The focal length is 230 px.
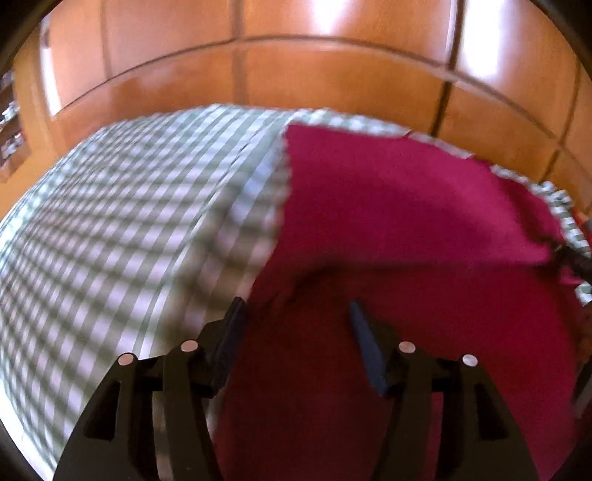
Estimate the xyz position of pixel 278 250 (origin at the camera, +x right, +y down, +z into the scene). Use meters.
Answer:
(-0.010, 0.002, 0.135)

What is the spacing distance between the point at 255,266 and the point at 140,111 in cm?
55.8

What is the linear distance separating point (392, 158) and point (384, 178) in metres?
0.036

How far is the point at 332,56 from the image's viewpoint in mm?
286

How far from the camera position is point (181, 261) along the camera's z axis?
12.4 cm

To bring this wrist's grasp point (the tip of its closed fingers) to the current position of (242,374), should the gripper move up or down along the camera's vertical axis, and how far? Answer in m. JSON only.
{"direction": "down", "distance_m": 0.027}

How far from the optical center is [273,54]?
11.70 inches

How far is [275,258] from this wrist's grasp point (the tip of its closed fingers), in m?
0.030

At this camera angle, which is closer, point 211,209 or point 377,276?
point 377,276

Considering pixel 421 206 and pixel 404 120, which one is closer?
pixel 421 206

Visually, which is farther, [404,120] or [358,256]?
[404,120]

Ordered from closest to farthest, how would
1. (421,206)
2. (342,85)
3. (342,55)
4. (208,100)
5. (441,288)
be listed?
1. (441,288)
2. (421,206)
3. (342,55)
4. (342,85)
5. (208,100)

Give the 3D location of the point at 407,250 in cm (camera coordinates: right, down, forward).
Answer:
(7.1, 0.2, 13.2)

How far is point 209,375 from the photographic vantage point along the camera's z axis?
6.3 centimetres

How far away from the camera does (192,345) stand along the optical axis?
7.3 centimetres

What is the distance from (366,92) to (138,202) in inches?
15.64

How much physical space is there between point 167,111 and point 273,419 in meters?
0.578

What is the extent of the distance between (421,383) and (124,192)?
11.72 inches

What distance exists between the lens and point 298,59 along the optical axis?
0.985 feet

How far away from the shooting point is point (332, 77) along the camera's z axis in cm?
31.9

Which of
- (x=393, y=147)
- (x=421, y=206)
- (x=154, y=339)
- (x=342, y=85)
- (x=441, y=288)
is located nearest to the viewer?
(x=154, y=339)

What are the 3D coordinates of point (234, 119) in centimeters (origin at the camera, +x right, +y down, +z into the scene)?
(-9.2, -19.5, 30.0)

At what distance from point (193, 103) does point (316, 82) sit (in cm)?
26.4

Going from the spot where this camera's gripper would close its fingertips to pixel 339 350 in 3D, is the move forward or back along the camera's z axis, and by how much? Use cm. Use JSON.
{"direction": "back", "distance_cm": 2.7}

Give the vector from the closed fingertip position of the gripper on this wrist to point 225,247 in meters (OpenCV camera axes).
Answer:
(-0.047, -0.035, 0.020)

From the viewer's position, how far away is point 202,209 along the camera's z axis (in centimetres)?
17.8

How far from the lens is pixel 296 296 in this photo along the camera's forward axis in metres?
0.122
